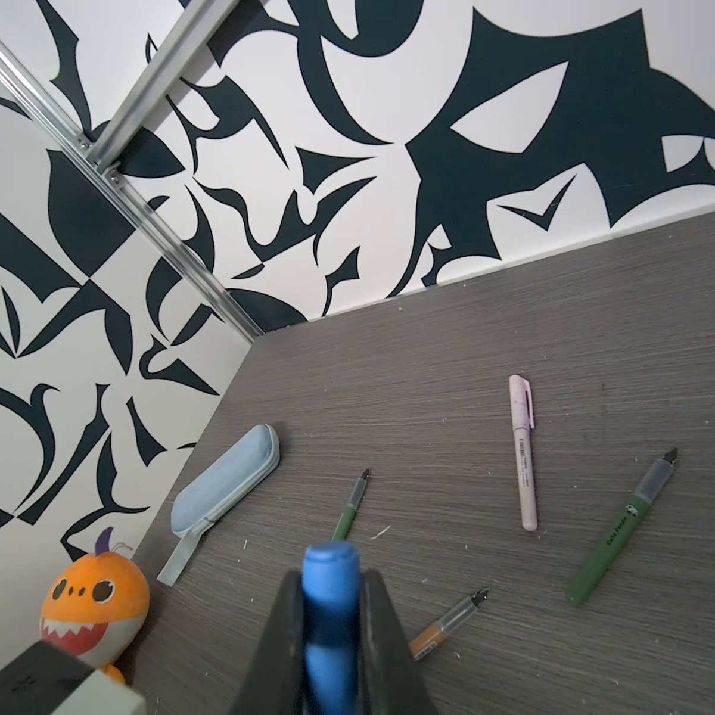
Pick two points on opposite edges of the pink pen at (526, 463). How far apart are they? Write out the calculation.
Physical size ≈ 13.4 cm
Endpoints: (518, 375), (533, 531)
Size in the image = sqrt((533 - 518)^2 + (531 - 375)^2) = 157 px
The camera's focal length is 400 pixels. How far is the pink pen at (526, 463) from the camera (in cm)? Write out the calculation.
Depth = focal length * physical size / size in the image = 400 * 13.4 / 157 = 34.1 cm
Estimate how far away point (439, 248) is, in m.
0.569
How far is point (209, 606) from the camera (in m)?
0.457
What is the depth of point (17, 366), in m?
0.583
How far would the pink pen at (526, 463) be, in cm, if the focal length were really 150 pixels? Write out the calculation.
Depth = focal length * physical size / size in the image = 150 * 13.4 / 157 = 12.8 cm
